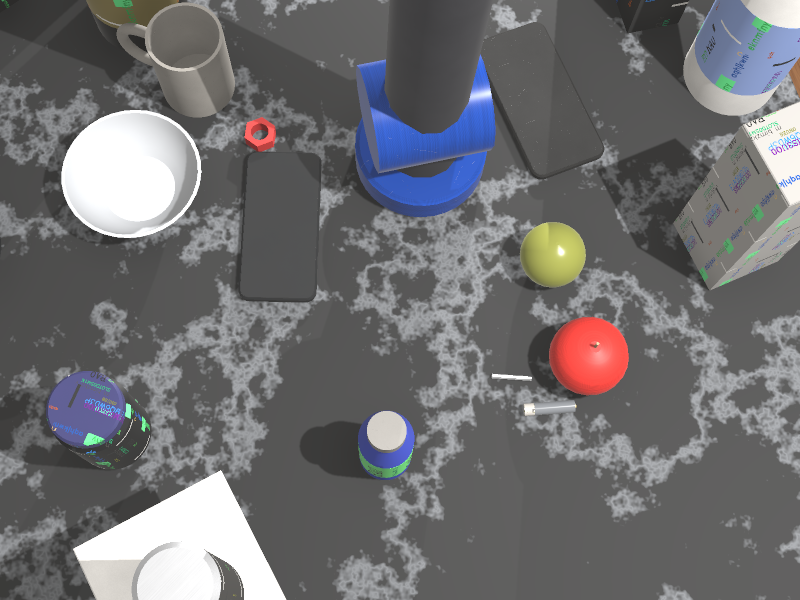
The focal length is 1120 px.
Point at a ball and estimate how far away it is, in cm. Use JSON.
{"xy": [552, 254], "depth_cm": 94.6}
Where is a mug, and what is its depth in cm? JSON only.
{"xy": [185, 47], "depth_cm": 103.6}
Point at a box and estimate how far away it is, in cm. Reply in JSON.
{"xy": [747, 201], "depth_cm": 86.3}
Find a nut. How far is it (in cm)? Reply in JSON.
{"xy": [257, 127], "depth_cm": 102.7}
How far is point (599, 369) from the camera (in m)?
0.915
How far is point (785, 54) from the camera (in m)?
0.942
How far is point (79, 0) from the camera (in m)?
1.070
